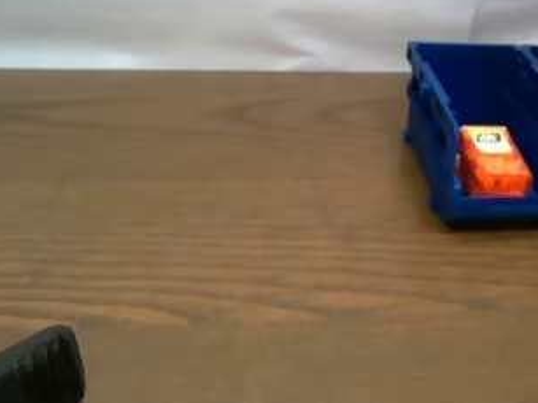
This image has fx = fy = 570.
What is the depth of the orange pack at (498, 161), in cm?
39.7
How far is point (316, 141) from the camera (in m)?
0.501
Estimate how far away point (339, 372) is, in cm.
29.7
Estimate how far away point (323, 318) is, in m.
0.329
